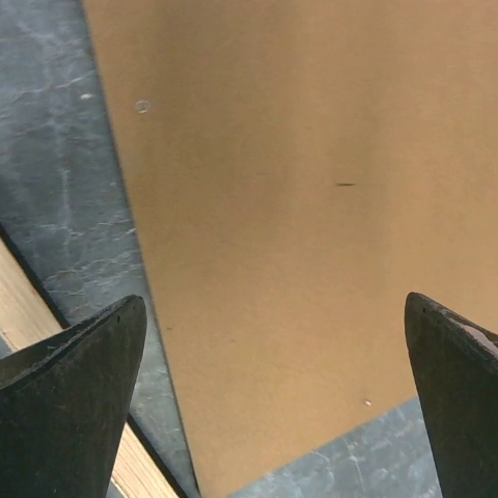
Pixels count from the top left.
The board at (371, 208): nearer than 7 centimetres to the end effector's fingertips? Return JSON.
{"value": false}

